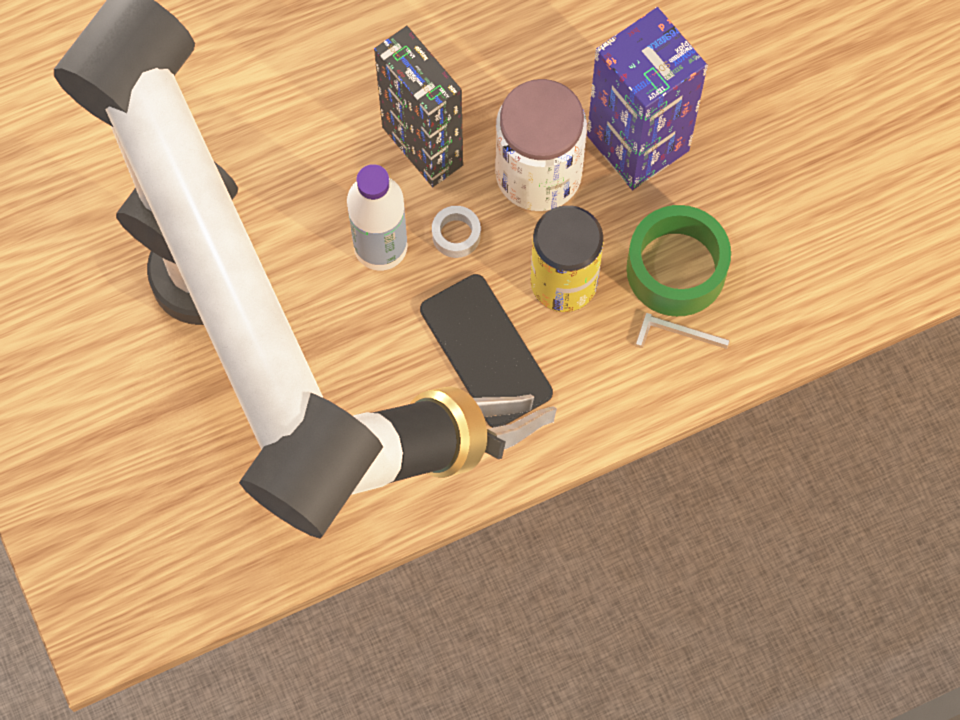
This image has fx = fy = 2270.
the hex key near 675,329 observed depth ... 7 feet
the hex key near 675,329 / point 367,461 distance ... 2 feet
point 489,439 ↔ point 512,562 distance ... 4 feet
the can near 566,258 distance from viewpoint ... 7 feet
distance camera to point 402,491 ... 7 feet
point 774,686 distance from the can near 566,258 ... 4 feet
